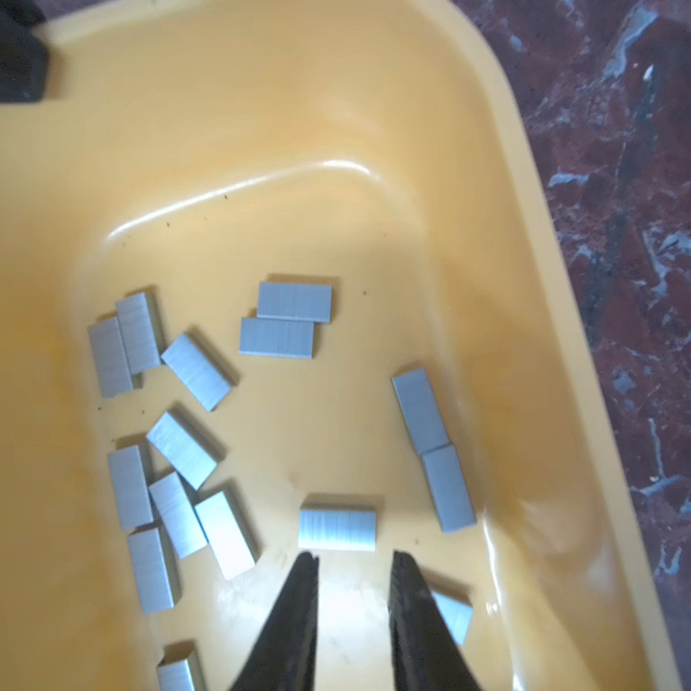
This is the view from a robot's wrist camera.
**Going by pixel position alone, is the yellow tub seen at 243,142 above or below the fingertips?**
In the 2D image, the yellow tub seen at 243,142 is above the fingertips.

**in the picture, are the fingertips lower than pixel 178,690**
No.

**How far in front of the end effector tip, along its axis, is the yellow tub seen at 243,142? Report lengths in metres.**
0.092 m from the fingertips.

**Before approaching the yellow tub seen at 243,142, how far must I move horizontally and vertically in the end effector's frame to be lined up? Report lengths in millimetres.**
It's 36 mm to the left and 86 mm up.

